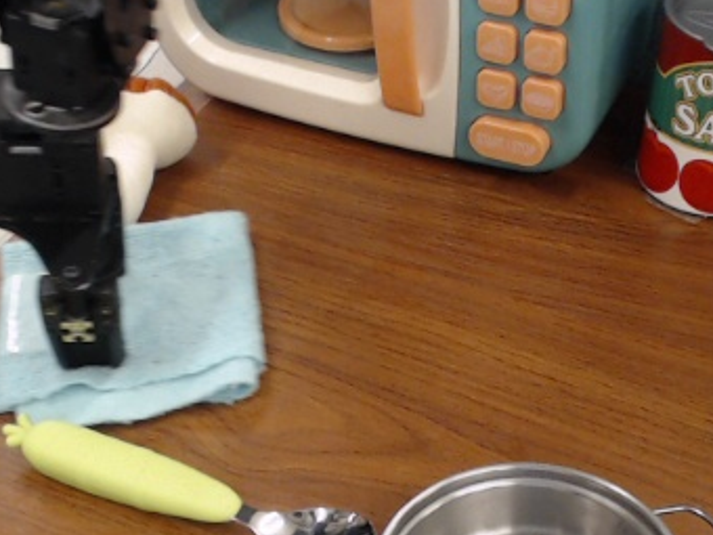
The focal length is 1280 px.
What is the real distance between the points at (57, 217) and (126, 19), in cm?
8.1
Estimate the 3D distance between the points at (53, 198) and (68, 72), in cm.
5.3
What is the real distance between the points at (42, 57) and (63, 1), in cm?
2.0
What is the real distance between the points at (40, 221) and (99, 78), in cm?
6.0
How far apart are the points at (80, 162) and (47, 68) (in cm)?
3.7
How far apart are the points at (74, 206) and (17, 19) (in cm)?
7.3
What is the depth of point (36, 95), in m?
0.440
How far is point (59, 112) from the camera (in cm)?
44.0
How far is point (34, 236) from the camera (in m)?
0.464
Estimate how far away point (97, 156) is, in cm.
45.7
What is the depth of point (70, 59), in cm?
42.7
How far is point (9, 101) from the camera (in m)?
0.441
